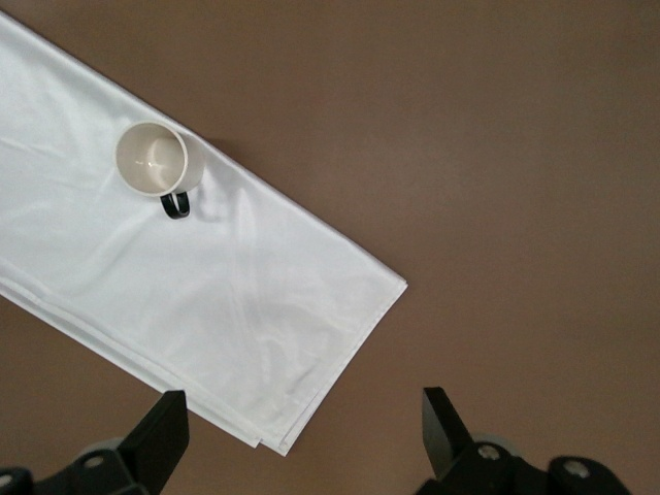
- Find the mug and give the pixel.
- (153, 159)
- How far into the scene is point (352, 175), counting from the camera? No need to be exact. Spell it out.
- Five hundred eighty-two millimetres.
